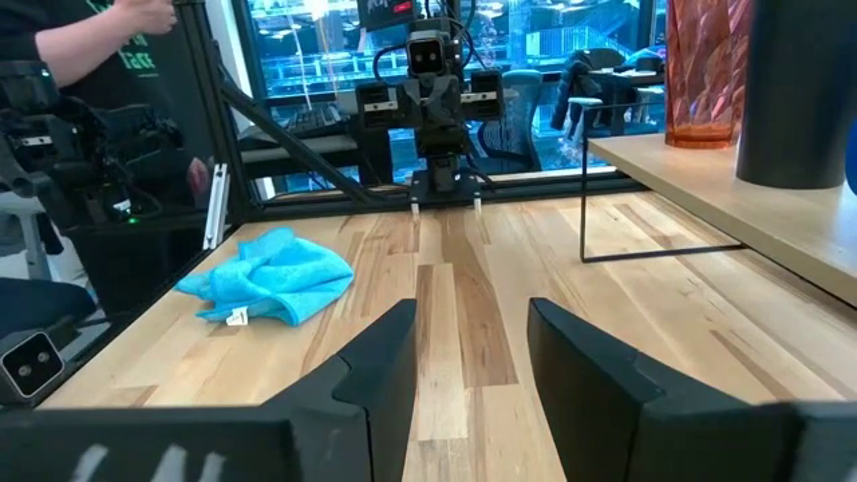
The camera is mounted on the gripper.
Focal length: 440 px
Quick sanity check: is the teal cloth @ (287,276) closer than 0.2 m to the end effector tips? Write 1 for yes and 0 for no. 0
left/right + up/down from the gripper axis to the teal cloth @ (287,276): 0.180 m left, then 0.150 m down
